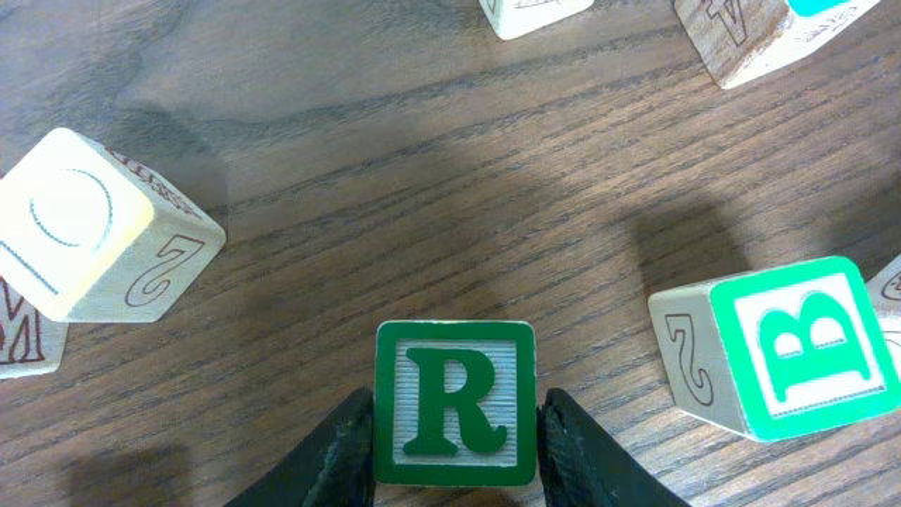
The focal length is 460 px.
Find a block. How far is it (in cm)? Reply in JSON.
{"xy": [455, 365], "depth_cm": 8.6}
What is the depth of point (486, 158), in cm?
12.4
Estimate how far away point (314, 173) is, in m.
0.123
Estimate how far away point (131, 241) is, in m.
0.090
